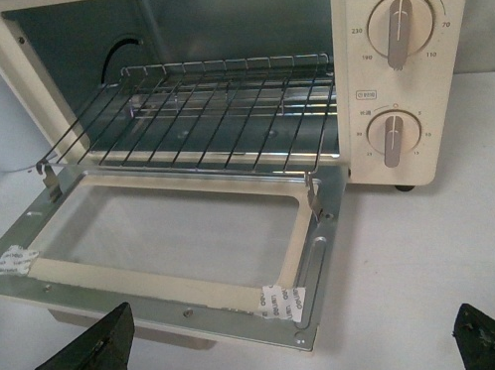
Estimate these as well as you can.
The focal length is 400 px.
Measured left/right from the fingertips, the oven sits 9.5 cm to the left.
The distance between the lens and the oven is 35.9 cm.
